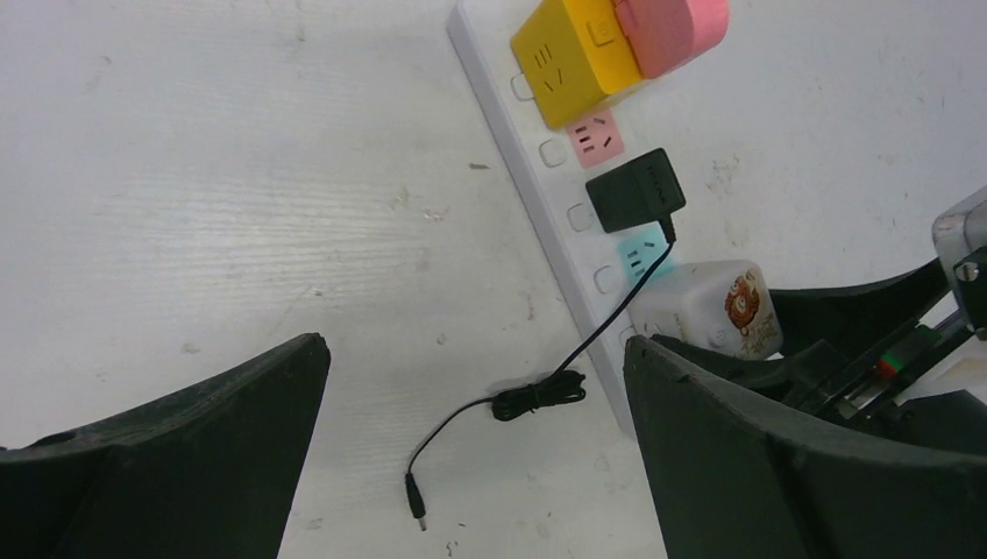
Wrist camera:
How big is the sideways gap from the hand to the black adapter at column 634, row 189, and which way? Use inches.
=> Estimate: 3 in right.
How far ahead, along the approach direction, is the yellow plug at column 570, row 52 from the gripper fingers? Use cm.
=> 17 cm from the fingertips.
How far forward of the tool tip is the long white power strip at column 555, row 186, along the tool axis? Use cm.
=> Around 16 cm to go.
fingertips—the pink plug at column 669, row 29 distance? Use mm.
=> Close to 172 mm.
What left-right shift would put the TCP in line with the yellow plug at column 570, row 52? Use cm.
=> That's 4 cm right.
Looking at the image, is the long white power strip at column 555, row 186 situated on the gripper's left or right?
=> The answer is right.
